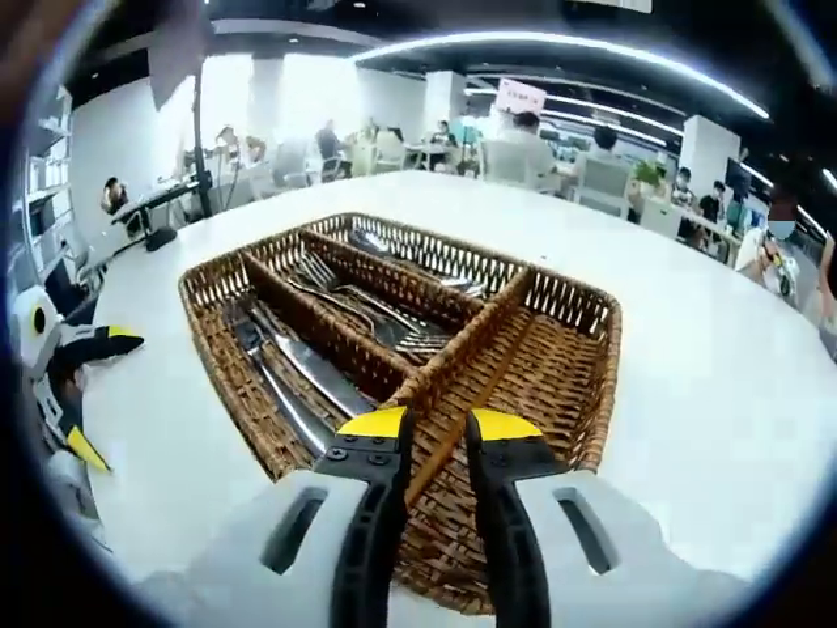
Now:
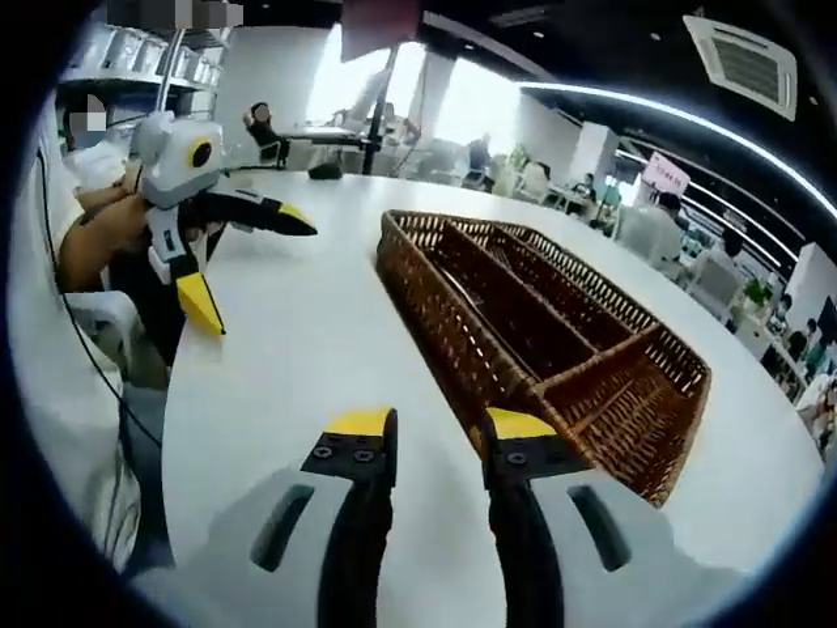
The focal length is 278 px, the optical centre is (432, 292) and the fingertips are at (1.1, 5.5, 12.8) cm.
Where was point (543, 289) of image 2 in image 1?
[368, 282]
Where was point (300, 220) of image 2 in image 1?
[126, 335]
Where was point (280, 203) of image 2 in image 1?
[107, 327]
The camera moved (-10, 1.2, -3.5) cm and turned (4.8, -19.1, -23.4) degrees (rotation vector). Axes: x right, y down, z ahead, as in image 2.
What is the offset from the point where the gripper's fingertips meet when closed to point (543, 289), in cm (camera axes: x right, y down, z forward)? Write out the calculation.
Match in image 1: (368, 282)
Lens distortion: too large to triangulate
Estimated depth ≈ 30.8 cm
Right of the camera ≈ 12.9 cm
Down from the camera ≈ -0.3 cm
From the fingertips = (right, down, depth) - fingertips = (12.9, -0.3, 30.8) - (1.1, 5.5, 12.8) = (11.8, -5.8, 18.0) cm
Is that point where the fingertips would close? no
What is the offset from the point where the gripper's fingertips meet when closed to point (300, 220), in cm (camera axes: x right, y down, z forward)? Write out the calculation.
Match in image 1: (126, 335)
Lens distortion: too large to triangulate
Estimated depth ≈ 24.9 cm
Right of the camera ≈ -13.3 cm
Down from the camera ≈ -7.2 cm
From the fingertips = (right, down, depth) - fingertips = (-13.3, -7.2, 24.9) - (1.1, 5.5, 12.8) = (-14.4, -12.7, 12.1) cm
Is that point where the fingertips would close? no
